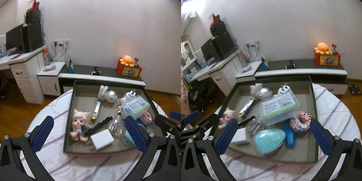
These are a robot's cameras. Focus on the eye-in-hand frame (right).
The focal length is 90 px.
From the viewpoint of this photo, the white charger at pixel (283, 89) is 0.23 m away.
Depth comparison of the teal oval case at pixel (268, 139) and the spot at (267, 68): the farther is the spot at (267, 68).
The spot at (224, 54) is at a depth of 0.98 m.
